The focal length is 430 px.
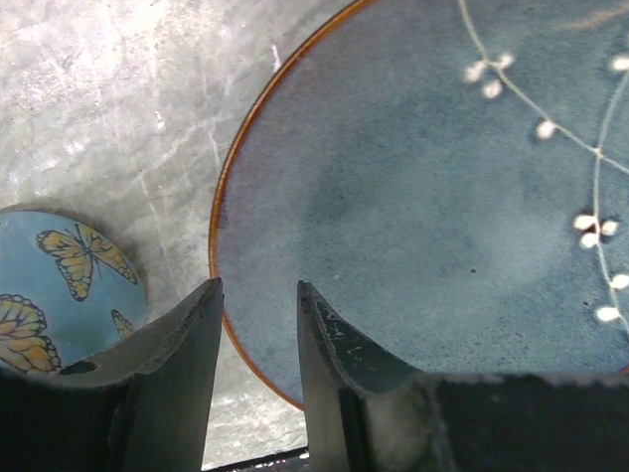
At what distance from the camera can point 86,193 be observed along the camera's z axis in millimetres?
169

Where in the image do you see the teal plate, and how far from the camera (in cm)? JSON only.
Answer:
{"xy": [452, 197], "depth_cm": 18.2}

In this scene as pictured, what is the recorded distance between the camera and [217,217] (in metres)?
0.15

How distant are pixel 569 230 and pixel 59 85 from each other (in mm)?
215

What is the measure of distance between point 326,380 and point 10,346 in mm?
94

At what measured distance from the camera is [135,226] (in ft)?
0.59

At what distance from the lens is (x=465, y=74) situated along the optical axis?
0.508 ft

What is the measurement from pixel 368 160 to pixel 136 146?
0.297 ft

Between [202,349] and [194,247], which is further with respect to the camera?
[194,247]

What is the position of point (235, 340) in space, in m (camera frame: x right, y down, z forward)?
(-0.033, 0.044, 0.178)

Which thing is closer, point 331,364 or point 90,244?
point 331,364

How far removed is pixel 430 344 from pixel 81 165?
0.586ft

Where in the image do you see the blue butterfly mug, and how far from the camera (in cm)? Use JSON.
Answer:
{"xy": [5, 286], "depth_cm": 12.2}

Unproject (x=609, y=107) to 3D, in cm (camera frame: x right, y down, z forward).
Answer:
(10.8, -4.7, 16.7)

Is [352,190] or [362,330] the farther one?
[362,330]

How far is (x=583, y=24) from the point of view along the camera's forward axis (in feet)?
0.48

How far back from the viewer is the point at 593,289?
20.8 cm

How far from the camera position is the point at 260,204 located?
16.0 cm

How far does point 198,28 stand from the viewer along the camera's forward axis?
147 mm
